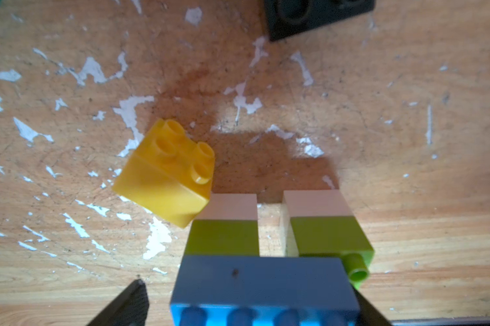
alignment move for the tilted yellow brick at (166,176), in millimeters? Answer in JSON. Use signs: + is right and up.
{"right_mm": -26, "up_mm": 49}
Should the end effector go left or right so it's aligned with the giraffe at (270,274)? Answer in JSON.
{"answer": "right"}
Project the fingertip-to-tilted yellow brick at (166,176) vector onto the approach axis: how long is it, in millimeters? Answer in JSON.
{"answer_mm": 7}
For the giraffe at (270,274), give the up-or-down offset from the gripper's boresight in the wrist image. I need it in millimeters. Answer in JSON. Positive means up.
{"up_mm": 18}
